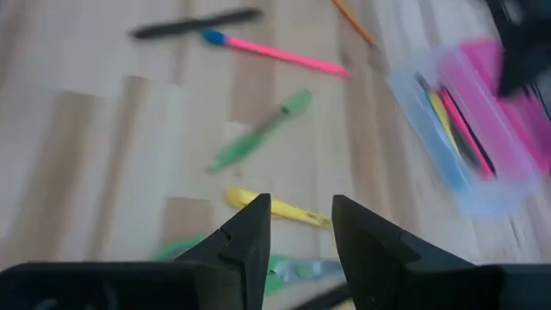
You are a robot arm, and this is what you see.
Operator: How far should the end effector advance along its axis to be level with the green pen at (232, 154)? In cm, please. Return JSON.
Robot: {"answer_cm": 13.0}
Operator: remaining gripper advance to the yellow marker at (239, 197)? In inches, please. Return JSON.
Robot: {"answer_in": 4.2}
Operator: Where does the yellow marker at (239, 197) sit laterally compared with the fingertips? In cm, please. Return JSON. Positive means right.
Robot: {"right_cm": -4.0}
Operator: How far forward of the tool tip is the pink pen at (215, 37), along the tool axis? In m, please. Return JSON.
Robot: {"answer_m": 0.201}
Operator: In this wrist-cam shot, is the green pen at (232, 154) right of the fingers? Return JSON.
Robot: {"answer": false}
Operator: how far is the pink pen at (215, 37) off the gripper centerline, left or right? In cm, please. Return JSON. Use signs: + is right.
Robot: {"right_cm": -7.0}
